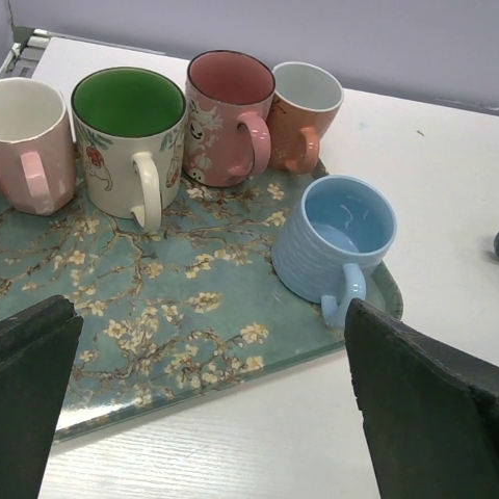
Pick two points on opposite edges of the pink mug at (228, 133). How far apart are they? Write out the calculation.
True size ~ 13.4 cm
Edges: (227, 186), (231, 51)
Size in pixels = sqrt((231 - 227)**2 + (186 - 51)**2) = 135 px
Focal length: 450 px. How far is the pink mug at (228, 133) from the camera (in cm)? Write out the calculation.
Distance = focal length * true size / size in pixels = 450 * 13.4 / 135 = 44.7 cm
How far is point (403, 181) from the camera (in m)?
0.565
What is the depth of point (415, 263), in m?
0.498
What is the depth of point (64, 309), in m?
0.138
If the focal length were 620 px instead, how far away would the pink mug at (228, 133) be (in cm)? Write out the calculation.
Distance = focal length * true size / size in pixels = 620 * 13.4 / 135 = 61.5 cm
